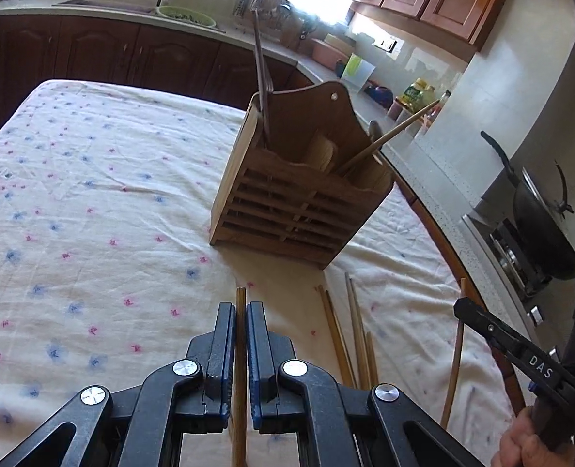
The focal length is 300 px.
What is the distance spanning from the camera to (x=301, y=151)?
0.968 ft

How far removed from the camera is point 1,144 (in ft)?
0.747

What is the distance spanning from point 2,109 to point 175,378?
63.03 inches

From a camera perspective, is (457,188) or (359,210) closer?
(359,210)

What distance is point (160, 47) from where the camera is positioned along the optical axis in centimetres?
97.7

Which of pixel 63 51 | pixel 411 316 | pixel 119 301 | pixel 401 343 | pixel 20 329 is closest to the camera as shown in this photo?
pixel 20 329

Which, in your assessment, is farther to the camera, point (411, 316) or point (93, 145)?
point (411, 316)

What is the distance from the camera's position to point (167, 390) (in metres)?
0.063

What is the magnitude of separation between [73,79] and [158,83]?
15.44 inches

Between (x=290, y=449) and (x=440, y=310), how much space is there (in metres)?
0.330

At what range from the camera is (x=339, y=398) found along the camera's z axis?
66 millimetres

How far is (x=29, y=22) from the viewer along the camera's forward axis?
626mm

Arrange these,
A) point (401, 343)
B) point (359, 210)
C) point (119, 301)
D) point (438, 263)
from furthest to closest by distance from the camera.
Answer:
1. point (438, 263)
2. point (401, 343)
3. point (359, 210)
4. point (119, 301)

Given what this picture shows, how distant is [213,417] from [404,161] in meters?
0.748

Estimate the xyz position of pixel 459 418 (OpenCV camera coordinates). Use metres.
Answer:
(0.232, 0.229, 0.280)

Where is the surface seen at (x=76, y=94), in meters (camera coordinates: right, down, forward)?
(-0.341, -0.239, 0.368)

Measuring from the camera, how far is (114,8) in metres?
0.919

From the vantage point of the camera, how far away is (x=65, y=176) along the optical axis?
25.2cm

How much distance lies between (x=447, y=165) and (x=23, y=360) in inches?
43.89

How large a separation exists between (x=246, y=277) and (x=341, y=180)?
0.418 ft

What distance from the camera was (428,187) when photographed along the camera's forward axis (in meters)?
0.660

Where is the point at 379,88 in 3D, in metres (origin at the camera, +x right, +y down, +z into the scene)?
(0.484, -0.712, 1.322)

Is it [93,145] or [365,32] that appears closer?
[93,145]
